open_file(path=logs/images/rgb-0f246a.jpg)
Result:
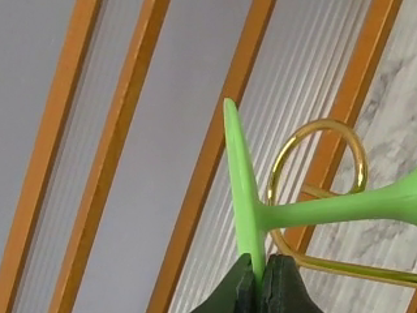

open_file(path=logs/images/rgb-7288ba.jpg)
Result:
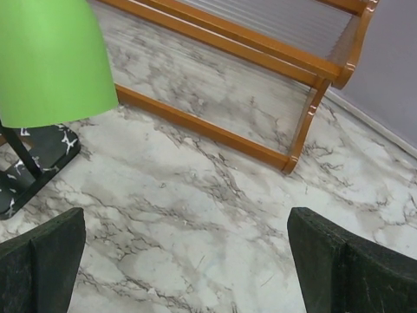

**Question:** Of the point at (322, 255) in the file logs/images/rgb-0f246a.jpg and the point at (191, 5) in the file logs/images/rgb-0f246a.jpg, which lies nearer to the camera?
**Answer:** point at (191, 5) in the file logs/images/rgb-0f246a.jpg

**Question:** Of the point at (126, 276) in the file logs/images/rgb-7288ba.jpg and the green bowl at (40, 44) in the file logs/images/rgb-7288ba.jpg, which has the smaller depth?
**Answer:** green bowl at (40, 44) in the file logs/images/rgb-7288ba.jpg

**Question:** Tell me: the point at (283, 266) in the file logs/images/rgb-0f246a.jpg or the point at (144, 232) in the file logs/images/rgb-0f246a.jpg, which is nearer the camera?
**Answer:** point at (283, 266) in the file logs/images/rgb-0f246a.jpg

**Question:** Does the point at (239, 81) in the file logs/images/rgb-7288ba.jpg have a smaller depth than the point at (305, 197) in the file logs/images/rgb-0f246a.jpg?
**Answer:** nope

